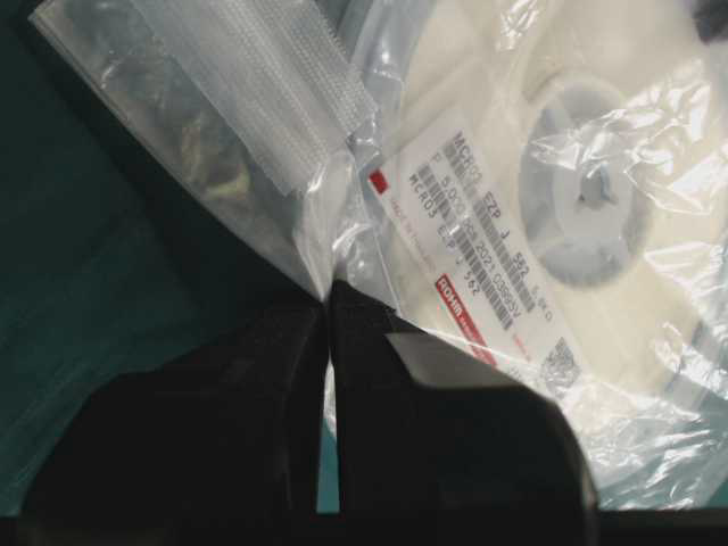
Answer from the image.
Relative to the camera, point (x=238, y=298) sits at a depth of 16.7 centimetres.
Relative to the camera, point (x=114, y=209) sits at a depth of 14.0 centimetres.
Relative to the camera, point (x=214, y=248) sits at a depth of 15.9 centimetres.
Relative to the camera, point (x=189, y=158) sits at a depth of 15.3 centimetres.
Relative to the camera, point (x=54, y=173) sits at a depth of 13.4 centimetres.
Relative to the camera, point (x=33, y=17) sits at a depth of 13.8 centimetres.
